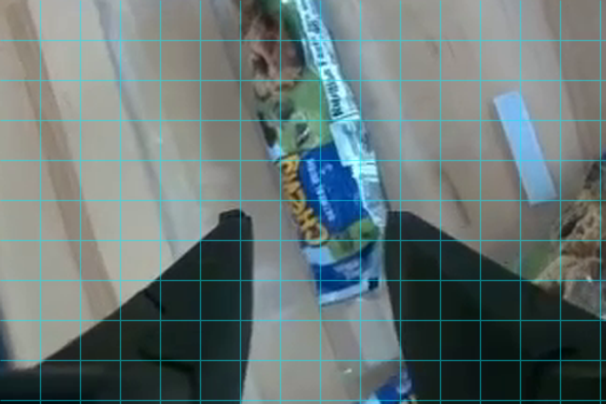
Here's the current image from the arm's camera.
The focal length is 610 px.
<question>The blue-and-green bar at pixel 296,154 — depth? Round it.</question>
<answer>About 20 centimetres</answer>
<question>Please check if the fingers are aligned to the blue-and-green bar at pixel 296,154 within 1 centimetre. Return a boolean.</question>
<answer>False</answer>
